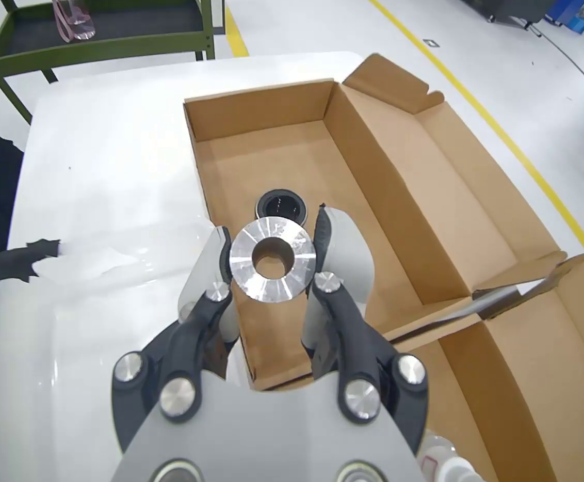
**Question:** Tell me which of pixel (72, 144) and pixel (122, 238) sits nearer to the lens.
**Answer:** pixel (122, 238)

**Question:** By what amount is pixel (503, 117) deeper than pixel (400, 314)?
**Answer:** about 1.188 m

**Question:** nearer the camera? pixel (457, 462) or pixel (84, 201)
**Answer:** pixel (457, 462)

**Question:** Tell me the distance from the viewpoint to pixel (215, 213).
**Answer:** about 0.299 m

